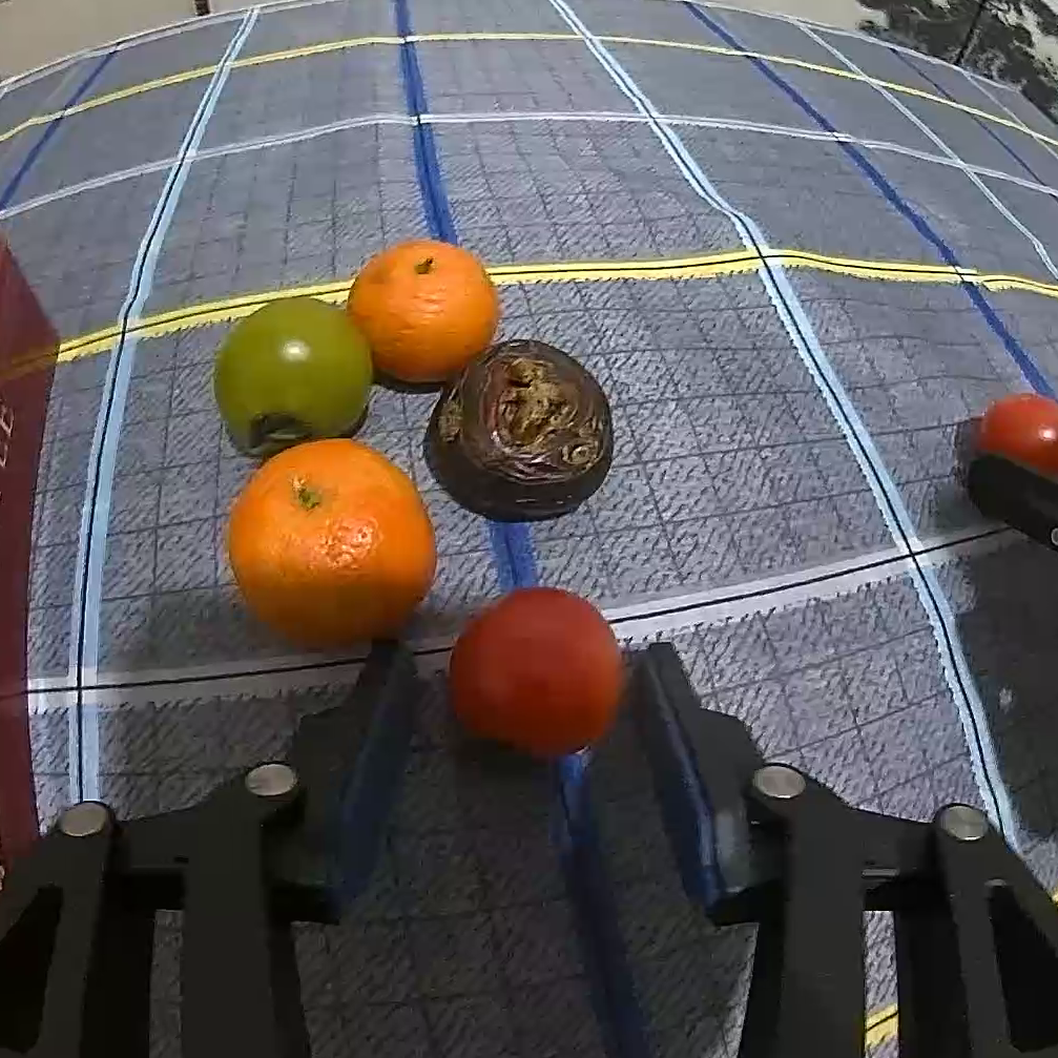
> Am I right that the dark brown fruit at (520, 430) is wider than 20 mm? (Y/N)
Y
> how far the green tomato at (292, 374) from the dark brown fruit at (520, 430)
49 mm
